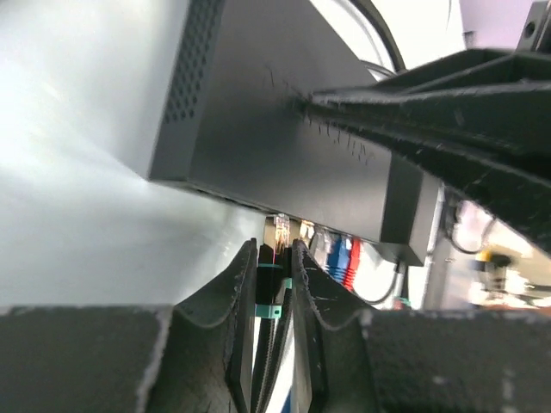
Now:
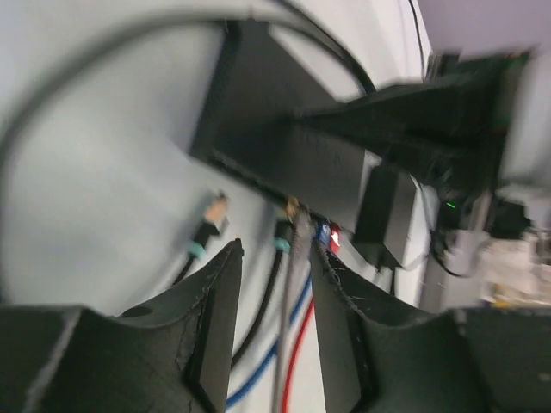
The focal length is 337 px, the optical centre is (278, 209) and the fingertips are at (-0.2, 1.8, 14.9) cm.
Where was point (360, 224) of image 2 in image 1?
[384, 225]
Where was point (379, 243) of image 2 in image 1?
[403, 243]
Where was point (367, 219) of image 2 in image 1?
[391, 219]
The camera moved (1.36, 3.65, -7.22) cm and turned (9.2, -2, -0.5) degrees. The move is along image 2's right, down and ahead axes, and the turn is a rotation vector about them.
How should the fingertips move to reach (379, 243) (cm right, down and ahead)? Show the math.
Match in image 1: (403, 243)
Lens distortion: small
Without the rotation = (403, 243) rotated by (-9.2, 2, 0.5) degrees = (420, 301)
Shift in y = 301 - 243 = 58 px
Pixels from centre = 301 - 209 = 92 px
Depth = (focal length * move down - pixels from centre * move ahead) / shift = (337 * 3.65 - 92 * (-7.22)) / 58 = (1230.05 - (-664.24)) / 58 = 1894.29 / 58 = 32.7 cm
Right of the camera = (x - centre x) * depth / focal length = (379 - 278) * 32.7 / 337 = 9.8 cm
Down from the camera = (y - centre y) * depth / focal length = (243 - 209) * 32.7 / 337 = 3.3 cm
From the fingertips = (right, down, depth) - fingertips = (9.8, 3.3, 32.7) - (-0.2, 1.8, 14.9) = (10.0, 1.5, 17.8) cm
Would closing now pinch that exact spot? no
